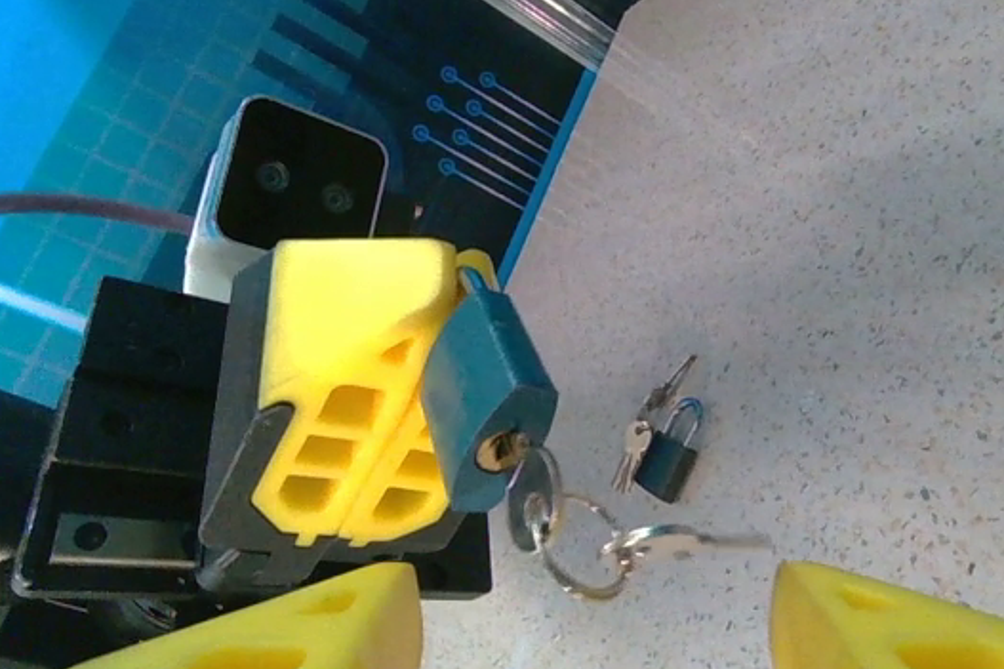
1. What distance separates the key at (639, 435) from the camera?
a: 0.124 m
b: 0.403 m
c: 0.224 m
b
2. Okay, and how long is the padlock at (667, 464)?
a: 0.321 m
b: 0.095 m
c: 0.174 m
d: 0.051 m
d
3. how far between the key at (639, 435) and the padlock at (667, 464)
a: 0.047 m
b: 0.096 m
a
